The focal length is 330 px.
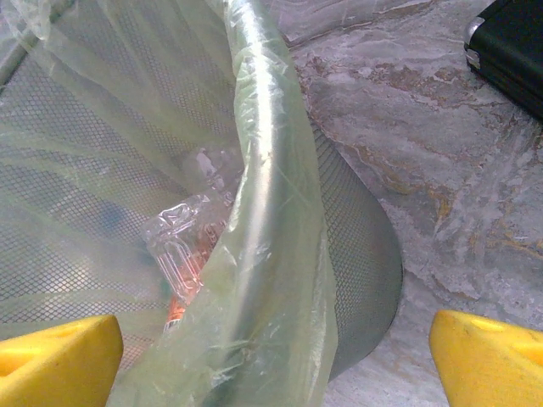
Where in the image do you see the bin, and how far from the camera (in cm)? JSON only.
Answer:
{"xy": [263, 212], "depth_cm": 7.3}

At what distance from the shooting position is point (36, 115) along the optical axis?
230 mm

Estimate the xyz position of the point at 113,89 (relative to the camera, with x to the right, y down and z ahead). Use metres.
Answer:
(-0.110, -0.079, 0.228)

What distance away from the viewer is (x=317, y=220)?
9.0 centimetres

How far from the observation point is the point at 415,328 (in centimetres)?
30.1

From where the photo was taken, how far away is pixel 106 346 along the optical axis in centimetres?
8.6

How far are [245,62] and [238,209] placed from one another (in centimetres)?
4.0

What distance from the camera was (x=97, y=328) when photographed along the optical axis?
8.2 centimetres

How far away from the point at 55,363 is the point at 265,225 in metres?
0.051

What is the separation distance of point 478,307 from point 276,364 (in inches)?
10.97

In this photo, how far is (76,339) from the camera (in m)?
0.075

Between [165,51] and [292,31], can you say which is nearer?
[165,51]

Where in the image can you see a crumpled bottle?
(182, 246)

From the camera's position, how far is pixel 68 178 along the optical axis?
26.2cm

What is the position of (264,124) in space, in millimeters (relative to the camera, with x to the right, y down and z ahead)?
(-2, -19, 78)

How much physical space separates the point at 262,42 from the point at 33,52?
19.0 centimetres

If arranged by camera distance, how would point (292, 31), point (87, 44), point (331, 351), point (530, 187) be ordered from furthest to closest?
point (292, 31) → point (530, 187) → point (87, 44) → point (331, 351)

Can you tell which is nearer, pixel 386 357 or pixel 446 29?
pixel 386 357

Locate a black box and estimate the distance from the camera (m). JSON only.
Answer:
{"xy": [513, 42], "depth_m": 0.257}

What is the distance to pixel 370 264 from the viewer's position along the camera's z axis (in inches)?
8.07
